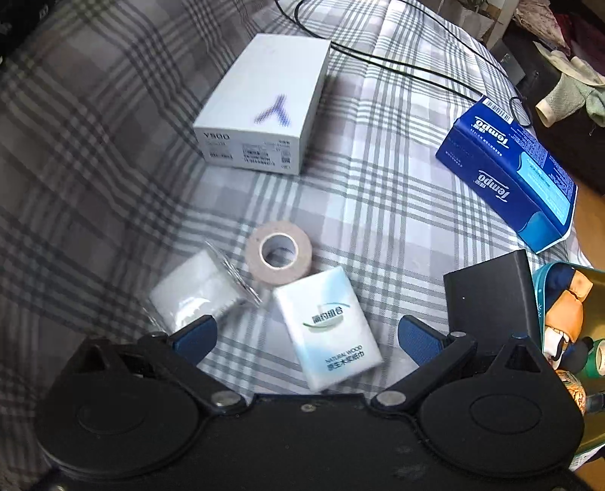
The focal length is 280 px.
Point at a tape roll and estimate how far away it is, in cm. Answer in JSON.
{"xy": [272, 236], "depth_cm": 20.2}
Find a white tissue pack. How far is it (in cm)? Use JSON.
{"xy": [335, 343], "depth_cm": 17.1}
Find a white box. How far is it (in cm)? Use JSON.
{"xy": [255, 121], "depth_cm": 20.5}
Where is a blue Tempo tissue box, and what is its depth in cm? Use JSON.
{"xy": [486, 148], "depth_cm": 21.2}
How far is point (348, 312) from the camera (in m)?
0.179
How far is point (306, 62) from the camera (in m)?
0.242
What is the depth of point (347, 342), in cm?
17.2
